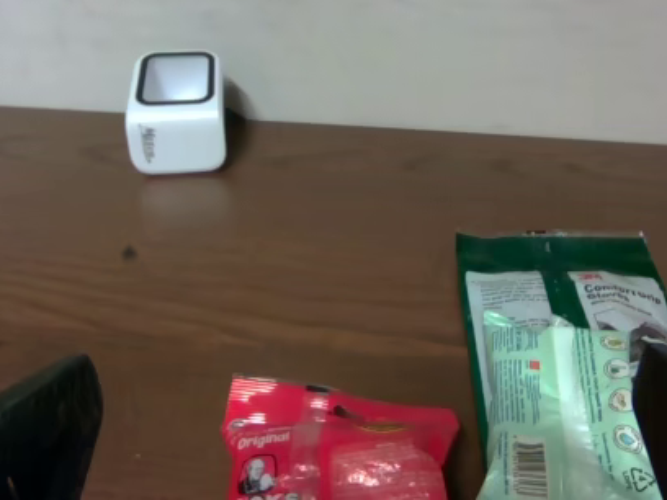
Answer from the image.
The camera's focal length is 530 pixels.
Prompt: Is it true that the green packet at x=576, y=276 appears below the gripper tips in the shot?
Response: no

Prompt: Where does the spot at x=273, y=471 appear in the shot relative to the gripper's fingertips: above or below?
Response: below

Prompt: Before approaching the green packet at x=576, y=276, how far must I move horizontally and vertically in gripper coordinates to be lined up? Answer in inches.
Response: right 5.7 inches; down 4.8 inches

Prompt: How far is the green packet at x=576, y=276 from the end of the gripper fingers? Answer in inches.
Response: 11.8 inches

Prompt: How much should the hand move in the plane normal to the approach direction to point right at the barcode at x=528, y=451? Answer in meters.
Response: right 0.076 meters; down 0.128 meters

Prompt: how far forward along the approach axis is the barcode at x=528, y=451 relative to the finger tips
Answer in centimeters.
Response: 9.7 centimeters

